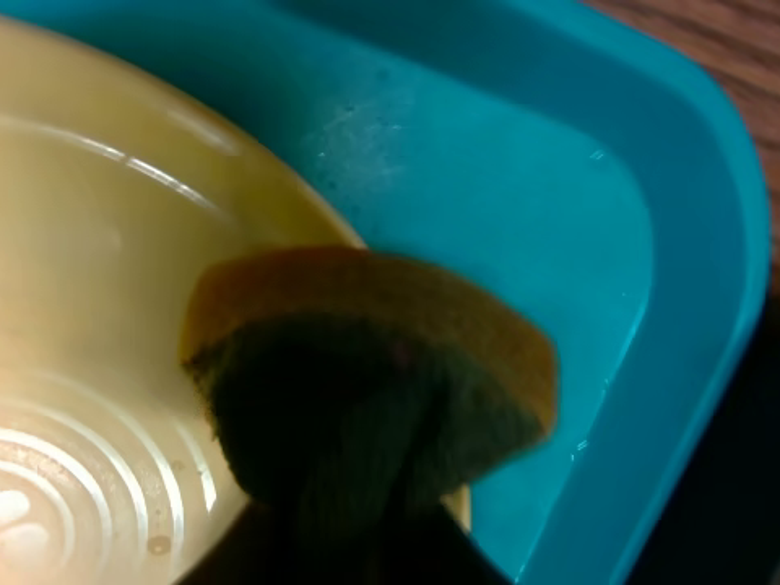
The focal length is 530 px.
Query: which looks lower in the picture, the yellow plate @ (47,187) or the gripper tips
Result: The gripper tips are lower in the picture.
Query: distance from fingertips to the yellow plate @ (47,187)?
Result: That's about 72 millimetres.
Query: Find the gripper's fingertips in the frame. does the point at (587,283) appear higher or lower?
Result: In the frame, the point at (587,283) appears higher than the gripper's fingertips.
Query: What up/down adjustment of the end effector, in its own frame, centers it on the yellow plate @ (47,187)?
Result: The gripper should go 50 millimetres up.
